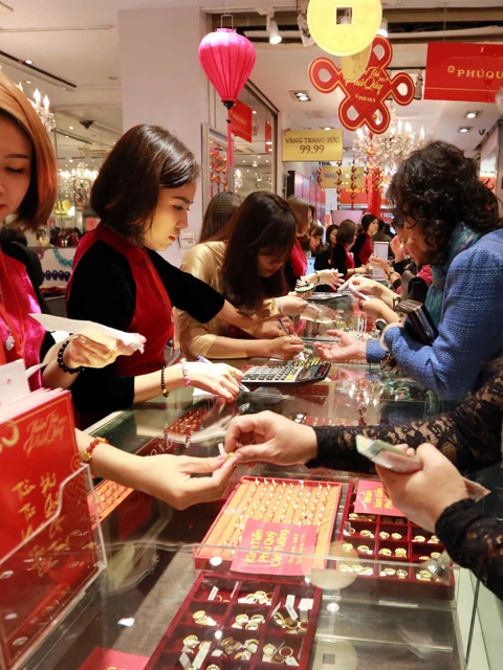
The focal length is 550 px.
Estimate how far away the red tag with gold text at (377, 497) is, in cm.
144.8
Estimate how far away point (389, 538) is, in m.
1.263
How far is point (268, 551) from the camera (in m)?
1.221
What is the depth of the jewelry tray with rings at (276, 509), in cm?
142.1
